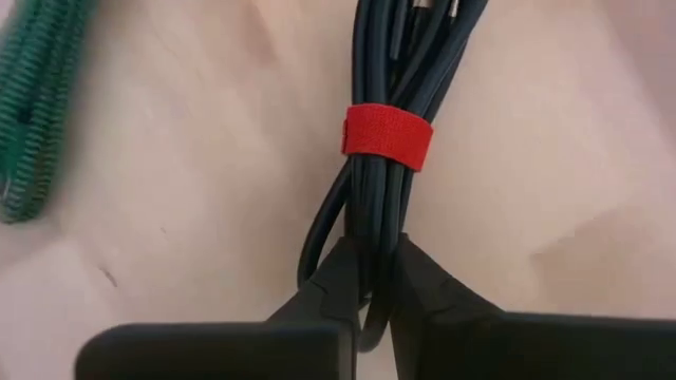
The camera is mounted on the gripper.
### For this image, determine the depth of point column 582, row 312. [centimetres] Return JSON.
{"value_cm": 12.5}

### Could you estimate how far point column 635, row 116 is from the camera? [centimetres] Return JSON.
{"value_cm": 12.6}

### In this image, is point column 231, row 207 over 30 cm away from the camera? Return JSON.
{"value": false}

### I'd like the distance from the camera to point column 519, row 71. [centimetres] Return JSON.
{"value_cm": 12.5}

